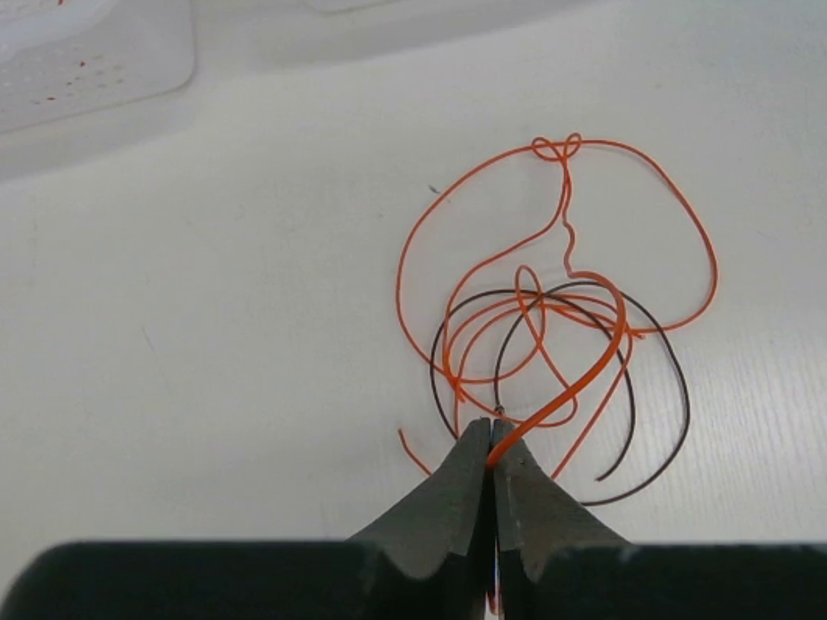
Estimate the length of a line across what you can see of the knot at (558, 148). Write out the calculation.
Actual span ≈ 2.6 cm
Opposite edges: (533, 152), (581, 146)
Apparent span = √((581 - 533)² + (152 - 146)²) = 48 px
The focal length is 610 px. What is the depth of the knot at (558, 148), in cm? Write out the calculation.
Distance = focal length · actual span / apparent span = 610 · 2.6 / 48 = 33.0 cm
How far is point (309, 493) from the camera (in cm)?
32.7
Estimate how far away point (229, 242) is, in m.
0.35
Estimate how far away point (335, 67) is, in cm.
35.5
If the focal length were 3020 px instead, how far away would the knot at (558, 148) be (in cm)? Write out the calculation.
Distance = focal length · actual span / apparent span = 3020 · 2.6 / 48 = 163.6 cm
